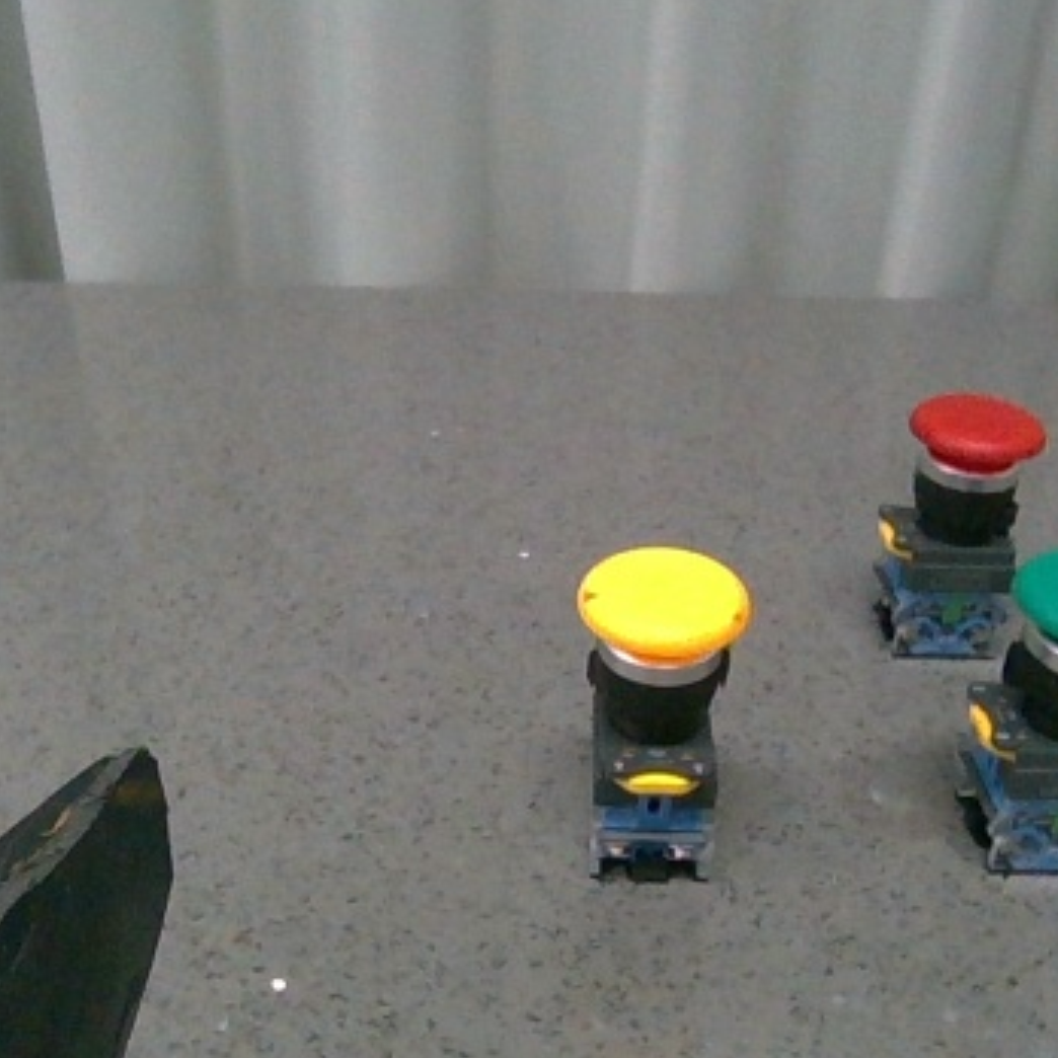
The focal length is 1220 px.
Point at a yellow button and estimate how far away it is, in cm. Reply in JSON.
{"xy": [661, 603], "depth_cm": 26.9}
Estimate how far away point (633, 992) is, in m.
0.266
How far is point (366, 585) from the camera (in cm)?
41.0
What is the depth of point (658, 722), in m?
0.273
